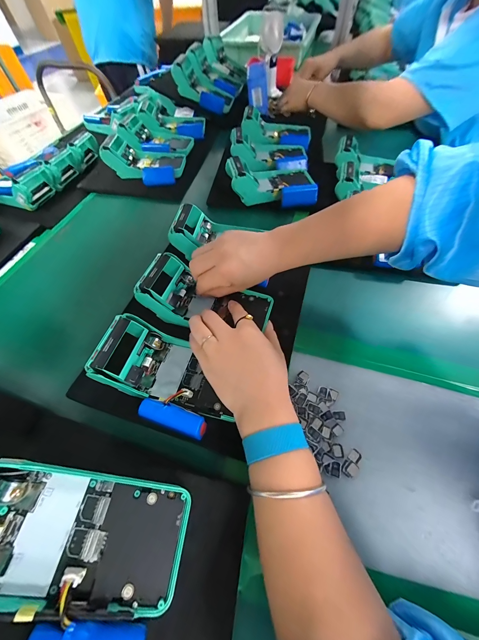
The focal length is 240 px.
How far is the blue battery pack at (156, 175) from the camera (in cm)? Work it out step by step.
Edge pixels: (142, 177), (174, 175)
Physical size: about 7.2 cm
Size in pixels = sqrt((174 - 142)^2 + (177 - 175)^2) = 32 px
Distance = focal length * physical size / size in pixels = 240 * 7.2 / 32 = 54.0 cm
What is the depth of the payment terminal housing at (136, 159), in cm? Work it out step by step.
Edge pixels: (99, 150), (181, 175)
Physical size: about 19.2 cm
Size in pixels = sqrt((181 - 99)^2 + (175 - 150)^2) = 86 px
Distance = focal length * physical size / size in pixels = 240 * 19.2 / 86 = 53.6 cm
